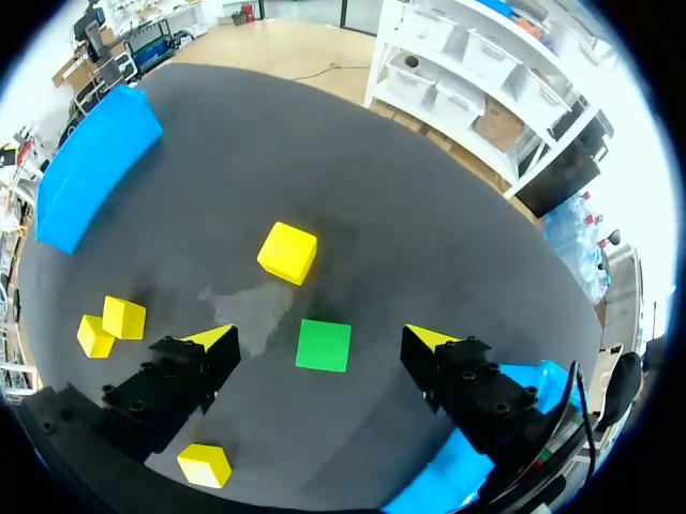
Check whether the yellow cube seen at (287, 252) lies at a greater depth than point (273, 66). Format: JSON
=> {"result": false}
